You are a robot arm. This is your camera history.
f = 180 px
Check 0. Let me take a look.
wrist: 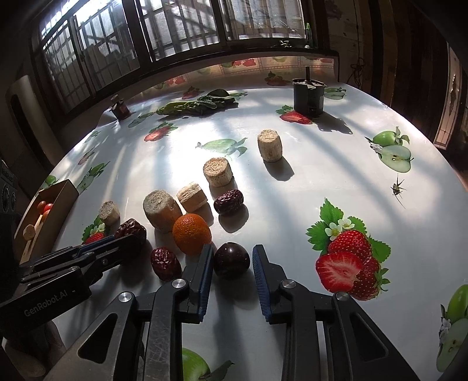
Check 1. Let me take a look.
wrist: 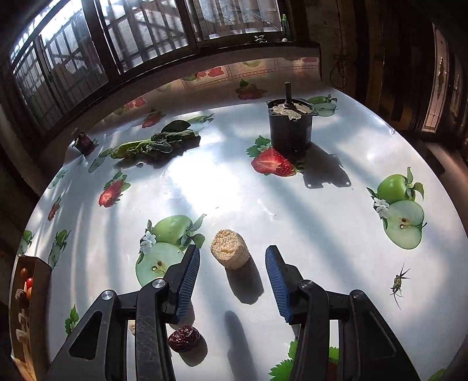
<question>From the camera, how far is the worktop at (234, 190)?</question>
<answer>20.0 cm.</answer>
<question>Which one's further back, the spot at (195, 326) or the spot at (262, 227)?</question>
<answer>The spot at (262, 227).</answer>
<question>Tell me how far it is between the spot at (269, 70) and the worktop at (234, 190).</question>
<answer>35.9 cm.</answer>
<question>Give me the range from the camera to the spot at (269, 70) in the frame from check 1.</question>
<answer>35.1 cm.</answer>
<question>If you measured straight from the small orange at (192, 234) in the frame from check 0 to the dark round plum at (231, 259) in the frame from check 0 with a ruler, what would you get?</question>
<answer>3.5 cm.</answer>
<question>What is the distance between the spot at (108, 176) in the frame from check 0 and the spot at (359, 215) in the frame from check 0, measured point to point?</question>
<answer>34.9 cm.</answer>
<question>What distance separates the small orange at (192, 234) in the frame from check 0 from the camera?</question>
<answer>12.6 cm.</answer>
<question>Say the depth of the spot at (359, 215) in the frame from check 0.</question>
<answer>13.2 cm.</answer>
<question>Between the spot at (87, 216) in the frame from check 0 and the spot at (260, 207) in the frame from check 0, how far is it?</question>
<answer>23.7 cm.</answer>
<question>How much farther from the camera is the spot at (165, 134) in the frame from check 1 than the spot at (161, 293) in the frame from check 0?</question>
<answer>20.8 cm.</answer>
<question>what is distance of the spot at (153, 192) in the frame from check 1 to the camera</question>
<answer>22.8 cm.</answer>
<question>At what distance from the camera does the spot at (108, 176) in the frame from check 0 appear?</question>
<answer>25.1 cm.</answer>
